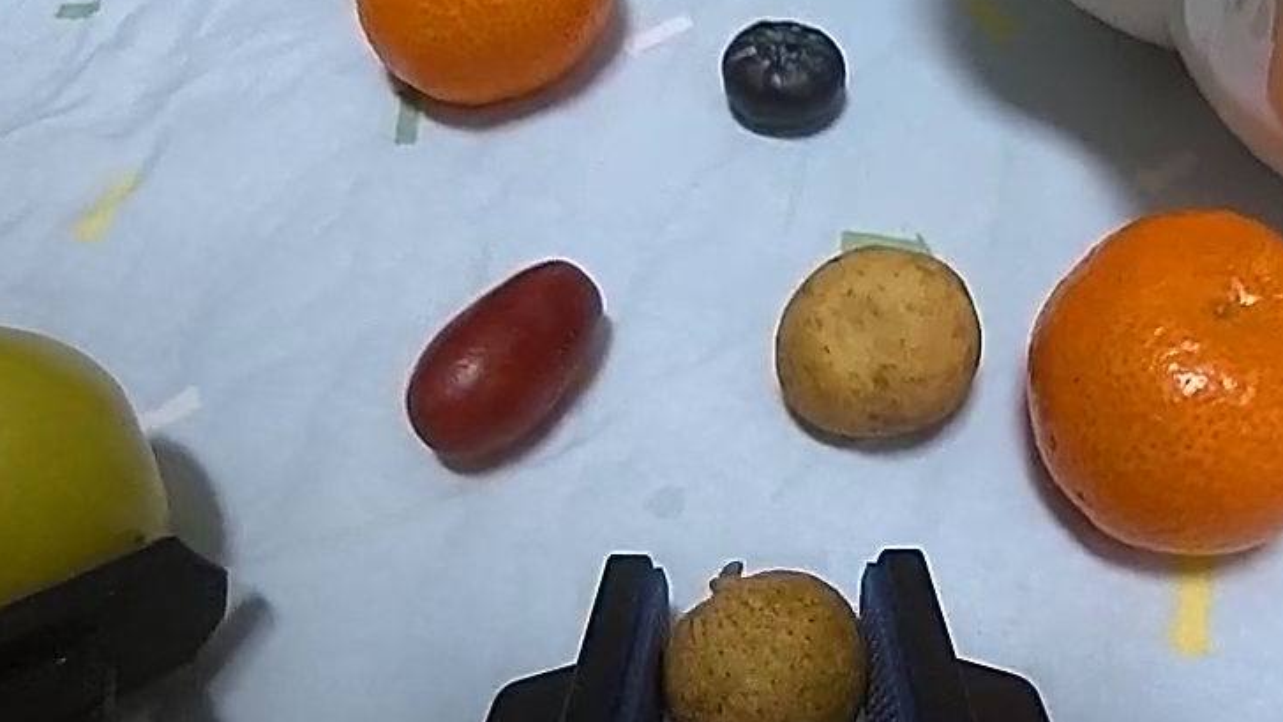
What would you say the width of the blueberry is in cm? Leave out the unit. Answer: 2.0
